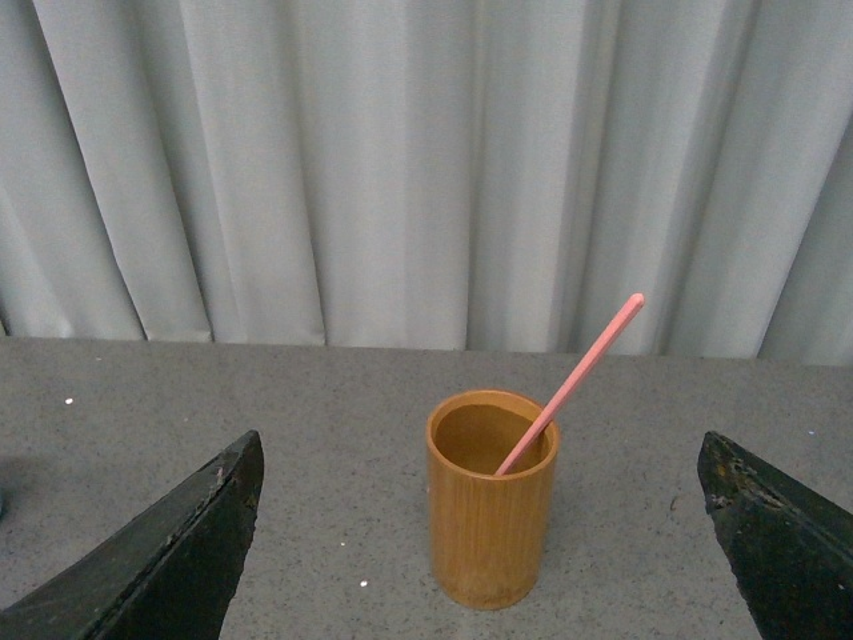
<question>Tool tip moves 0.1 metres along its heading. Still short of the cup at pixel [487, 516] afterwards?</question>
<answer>yep</answer>
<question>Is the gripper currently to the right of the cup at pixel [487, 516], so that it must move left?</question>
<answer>nope</answer>
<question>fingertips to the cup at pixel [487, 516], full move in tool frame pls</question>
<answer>right by 0.027 metres / down by 0.183 metres / forward by 0.138 metres</answer>
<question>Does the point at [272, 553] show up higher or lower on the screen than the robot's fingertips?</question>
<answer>lower</answer>
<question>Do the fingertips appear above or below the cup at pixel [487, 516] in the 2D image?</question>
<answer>above</answer>
